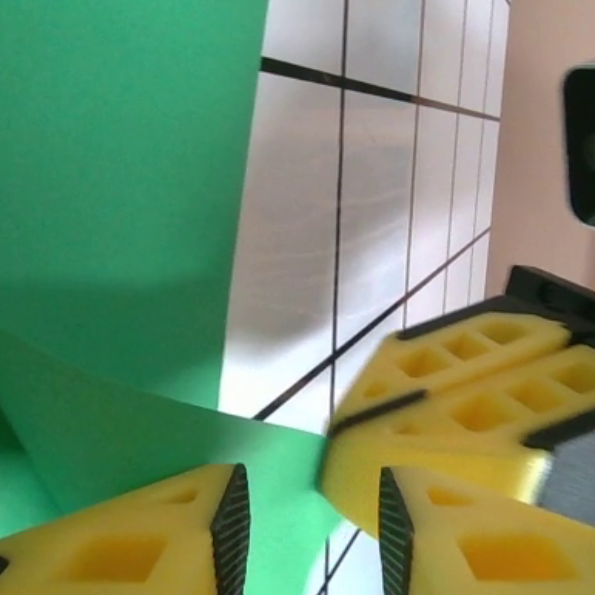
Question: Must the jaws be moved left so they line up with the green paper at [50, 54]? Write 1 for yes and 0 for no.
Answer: 1

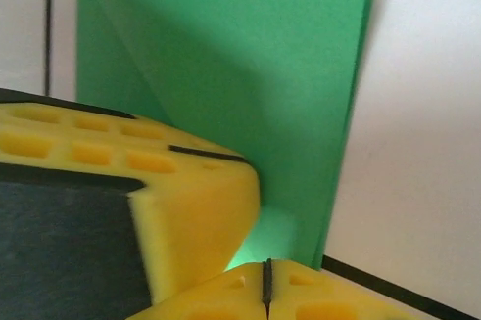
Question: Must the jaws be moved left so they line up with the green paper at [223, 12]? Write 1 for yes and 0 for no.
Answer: 1

